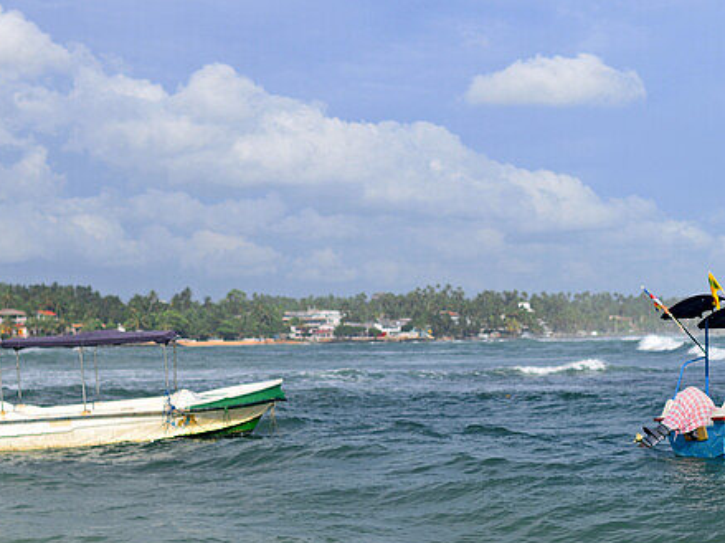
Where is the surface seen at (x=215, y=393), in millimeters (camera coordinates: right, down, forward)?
(-3420, 2940, 26673)

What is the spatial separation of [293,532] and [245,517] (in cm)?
175

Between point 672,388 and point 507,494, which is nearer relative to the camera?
point 507,494

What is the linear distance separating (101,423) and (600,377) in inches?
1070

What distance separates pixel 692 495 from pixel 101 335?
589 inches

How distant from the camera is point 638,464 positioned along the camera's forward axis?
18750 millimetres

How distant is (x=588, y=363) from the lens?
58.5 meters

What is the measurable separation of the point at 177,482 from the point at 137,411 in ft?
19.6

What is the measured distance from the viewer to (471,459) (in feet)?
65.0

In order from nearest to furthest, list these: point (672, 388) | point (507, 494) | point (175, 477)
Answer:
point (507, 494) < point (175, 477) < point (672, 388)

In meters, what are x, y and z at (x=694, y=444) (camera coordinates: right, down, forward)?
(5.80, 3.04, 18.49)

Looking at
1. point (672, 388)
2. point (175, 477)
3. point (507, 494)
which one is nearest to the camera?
point (507, 494)

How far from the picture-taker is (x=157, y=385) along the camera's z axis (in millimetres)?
48647

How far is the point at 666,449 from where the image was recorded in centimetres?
1971

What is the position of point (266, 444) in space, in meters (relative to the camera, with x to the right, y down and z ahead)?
(-2.08, 3.91, 24.93)

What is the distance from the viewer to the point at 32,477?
70.5 feet

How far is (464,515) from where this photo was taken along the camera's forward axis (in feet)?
48.7

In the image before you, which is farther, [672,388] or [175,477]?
[672,388]

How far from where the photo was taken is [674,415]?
1865cm

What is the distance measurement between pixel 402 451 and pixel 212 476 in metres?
3.85

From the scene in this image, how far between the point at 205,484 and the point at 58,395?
29737 millimetres

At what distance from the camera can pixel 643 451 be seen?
67.1 feet
